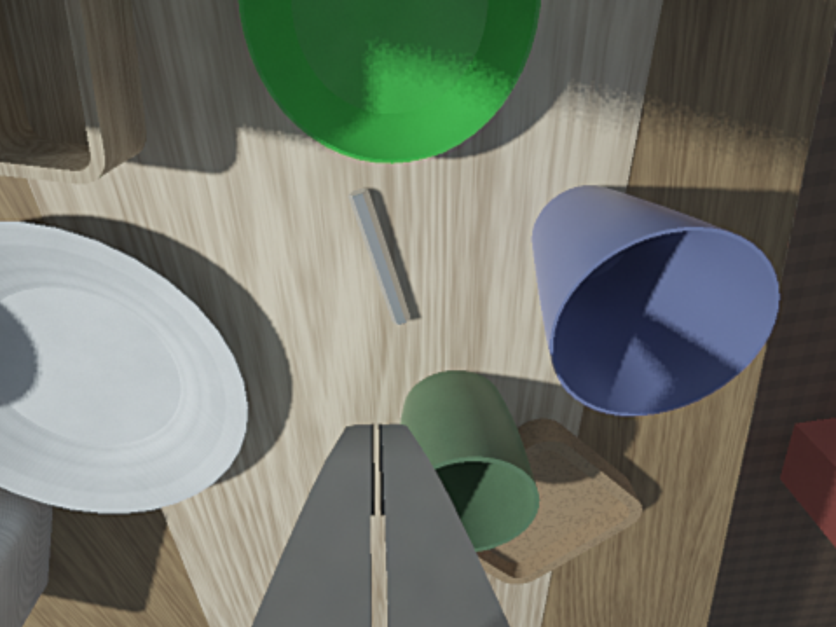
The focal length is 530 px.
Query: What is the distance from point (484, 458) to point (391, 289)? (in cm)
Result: 9
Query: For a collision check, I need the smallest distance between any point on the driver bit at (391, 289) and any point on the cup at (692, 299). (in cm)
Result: 6
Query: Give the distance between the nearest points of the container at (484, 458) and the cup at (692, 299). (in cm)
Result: 5
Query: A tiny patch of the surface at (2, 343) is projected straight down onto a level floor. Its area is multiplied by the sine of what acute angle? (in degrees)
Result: 90
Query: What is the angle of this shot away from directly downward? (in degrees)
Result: 30
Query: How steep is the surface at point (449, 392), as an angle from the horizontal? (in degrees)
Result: 85
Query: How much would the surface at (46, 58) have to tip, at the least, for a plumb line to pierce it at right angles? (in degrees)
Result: 0
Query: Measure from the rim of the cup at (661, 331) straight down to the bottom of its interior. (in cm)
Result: 8
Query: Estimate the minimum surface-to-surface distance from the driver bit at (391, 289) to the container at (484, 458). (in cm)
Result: 4
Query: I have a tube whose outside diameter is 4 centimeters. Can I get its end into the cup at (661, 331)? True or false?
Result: true
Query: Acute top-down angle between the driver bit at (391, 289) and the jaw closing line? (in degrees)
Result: 73
